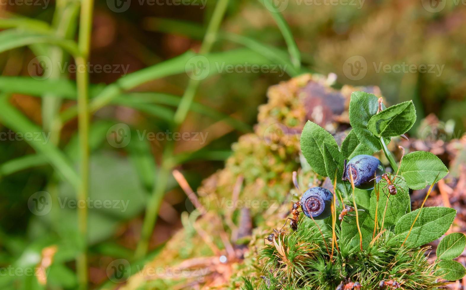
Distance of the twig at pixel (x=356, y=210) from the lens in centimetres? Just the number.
9.3
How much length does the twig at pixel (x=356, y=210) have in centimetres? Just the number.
1.7
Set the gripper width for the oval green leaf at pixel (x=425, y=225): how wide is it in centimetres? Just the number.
0.8
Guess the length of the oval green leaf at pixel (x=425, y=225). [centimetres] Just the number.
1.3
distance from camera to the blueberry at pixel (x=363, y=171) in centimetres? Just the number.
9.1
